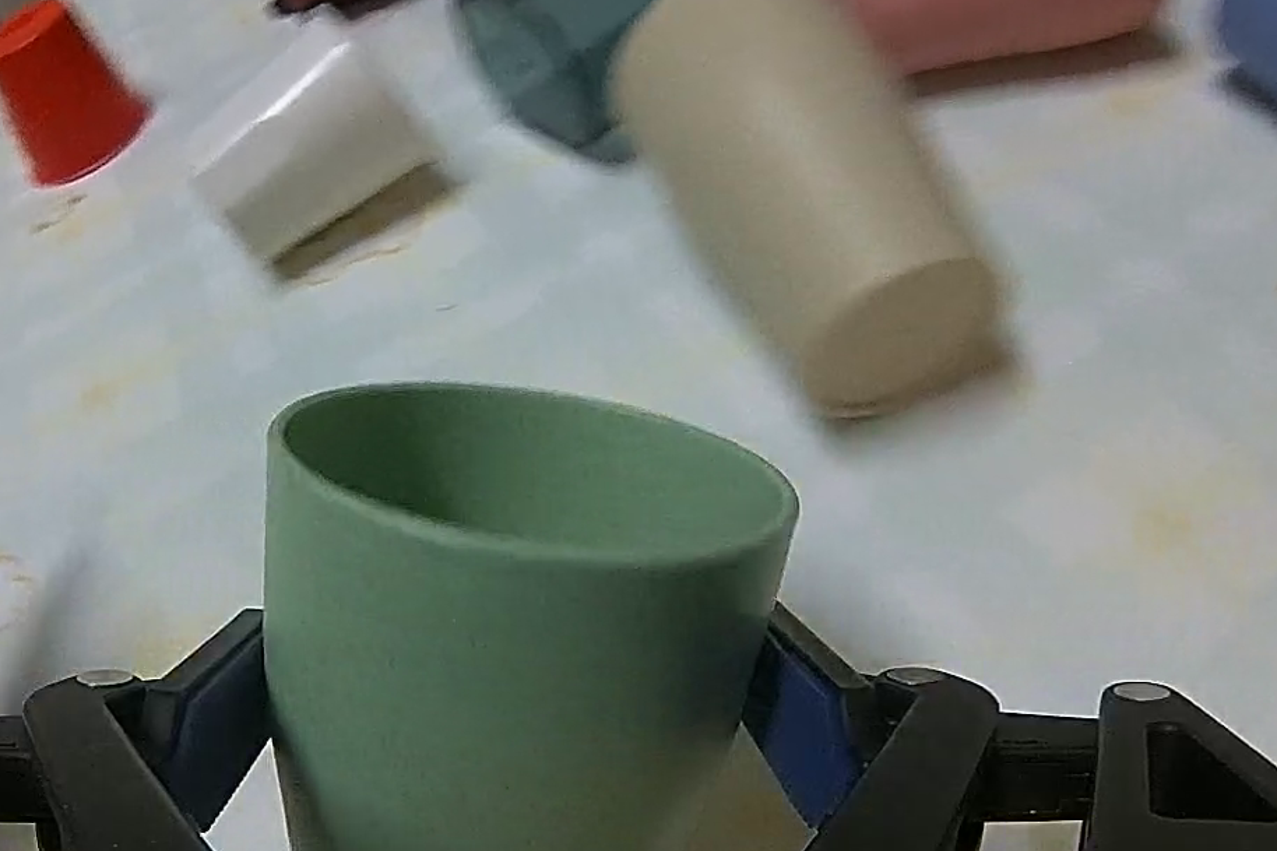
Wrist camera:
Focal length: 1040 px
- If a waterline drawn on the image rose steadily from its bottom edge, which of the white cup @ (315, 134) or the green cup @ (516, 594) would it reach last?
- the white cup
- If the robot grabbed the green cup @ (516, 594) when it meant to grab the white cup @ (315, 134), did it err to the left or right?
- right
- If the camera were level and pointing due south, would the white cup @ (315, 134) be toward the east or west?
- east
